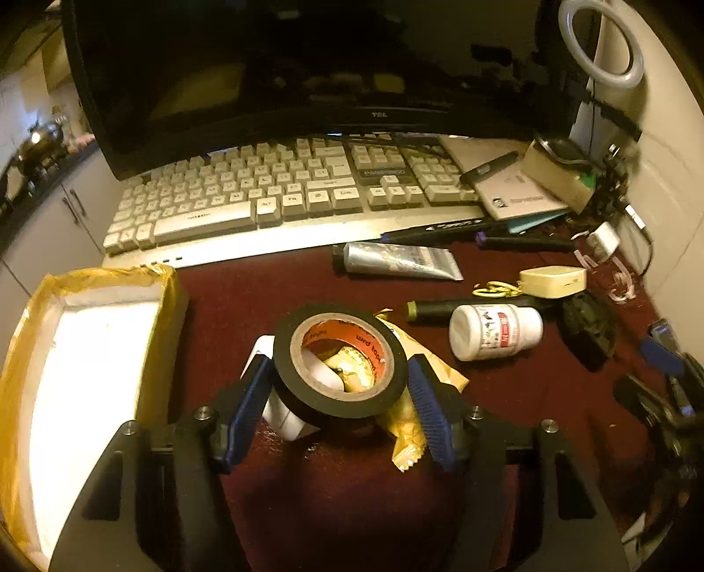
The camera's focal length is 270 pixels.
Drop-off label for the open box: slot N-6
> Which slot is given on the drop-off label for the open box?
The label gives slot N-6.
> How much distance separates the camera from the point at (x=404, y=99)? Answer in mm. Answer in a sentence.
Relative to the camera, the point at (x=404, y=99) sits at a depth of 262 millimetres.
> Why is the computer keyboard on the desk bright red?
It isn't red; it's off-white.
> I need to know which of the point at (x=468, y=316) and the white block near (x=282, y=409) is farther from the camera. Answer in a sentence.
Between the point at (x=468, y=316) and the white block near (x=282, y=409), the greater distance from the camera belongs to the point at (x=468, y=316).
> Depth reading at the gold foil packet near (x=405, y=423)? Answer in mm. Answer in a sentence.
From the viewpoint of this photo, the gold foil packet near (x=405, y=423) is 120 millimetres away.
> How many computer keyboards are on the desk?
There is one keyboard on the desk.
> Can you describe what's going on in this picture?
A gripper with blue pads is positioned around a roll of tape on a dark red desk surface. Behind it are a keyboard and a dark TCL screen, with a tube, a small bottle, pens and other clutter nearby. An open box sits on the left, and a kitchen area is visible in the background.
